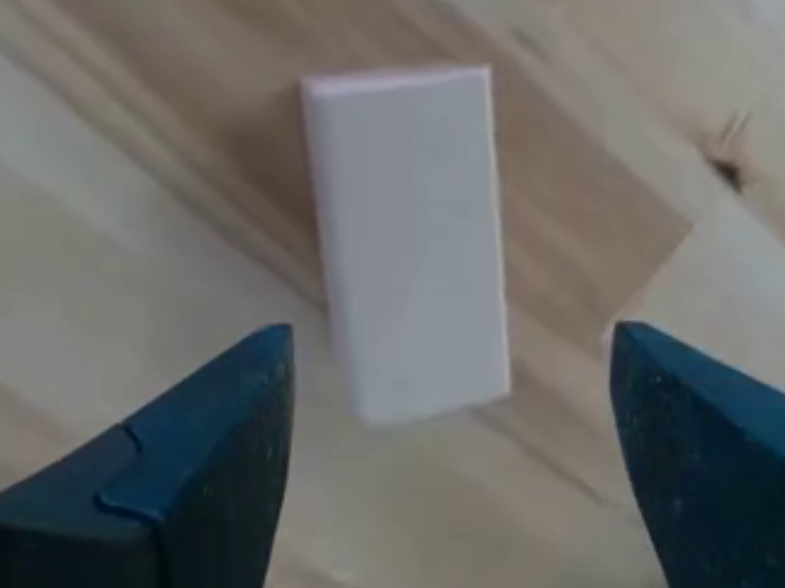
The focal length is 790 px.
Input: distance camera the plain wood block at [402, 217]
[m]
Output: 0.141 m
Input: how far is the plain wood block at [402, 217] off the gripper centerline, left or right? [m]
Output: 0.008 m left
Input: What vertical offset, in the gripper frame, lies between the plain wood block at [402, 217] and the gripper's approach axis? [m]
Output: 0.007 m up
